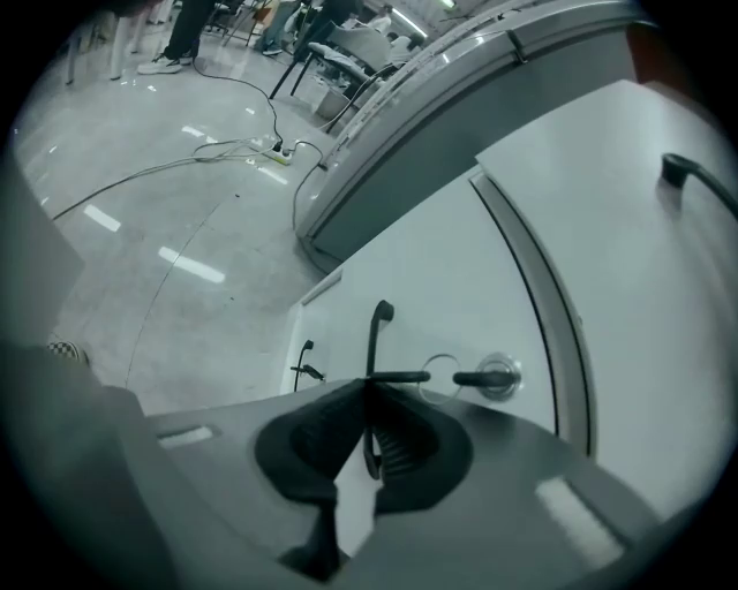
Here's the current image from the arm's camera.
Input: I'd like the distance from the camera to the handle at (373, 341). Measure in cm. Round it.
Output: 13 cm
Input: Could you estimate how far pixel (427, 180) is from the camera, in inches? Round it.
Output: 13 in
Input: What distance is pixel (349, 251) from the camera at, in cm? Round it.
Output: 54 cm
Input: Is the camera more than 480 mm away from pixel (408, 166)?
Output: no
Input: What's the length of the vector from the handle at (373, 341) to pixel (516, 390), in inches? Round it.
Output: 4 in
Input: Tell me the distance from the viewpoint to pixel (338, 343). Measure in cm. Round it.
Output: 17 cm
